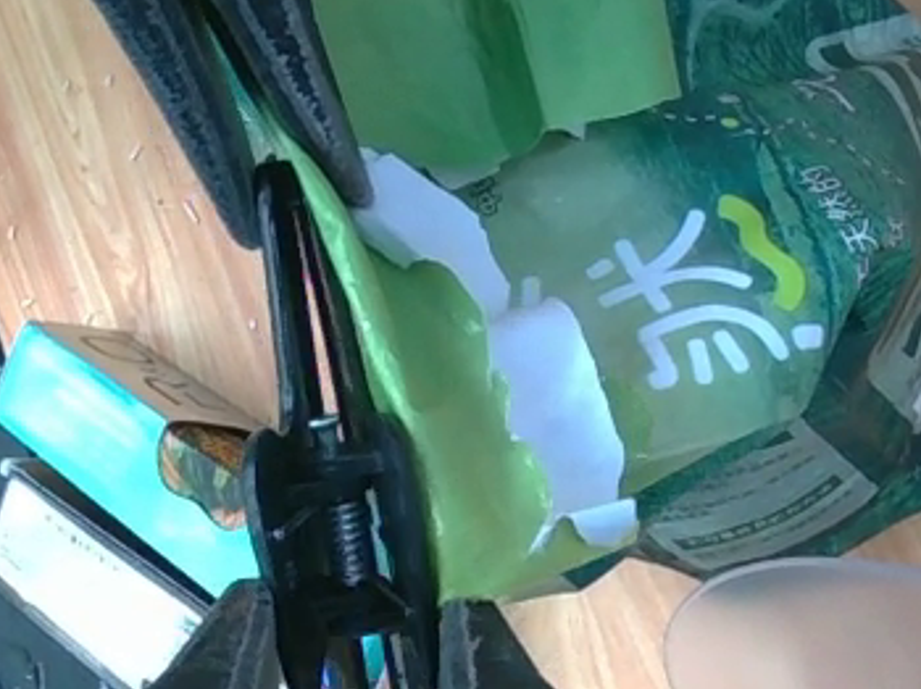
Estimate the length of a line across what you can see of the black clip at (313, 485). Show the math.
True size ≈ 2.1 cm
Edges: (248, 500), (410, 465)
Size in the image = sqrt((410 - 248)^2 + (500 - 465)^2) = 166 px
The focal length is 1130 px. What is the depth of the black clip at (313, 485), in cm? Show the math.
Depth = focal length * true size / size in the image = 1130 * 2.1 / 166 = 14.3 cm
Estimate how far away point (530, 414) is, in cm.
14.4
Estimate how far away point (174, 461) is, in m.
0.362
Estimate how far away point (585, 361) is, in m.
0.149
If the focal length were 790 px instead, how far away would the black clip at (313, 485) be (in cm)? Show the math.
Depth = focal length * true size / size in the image = 790 * 2.1 / 166 = 10.0 cm
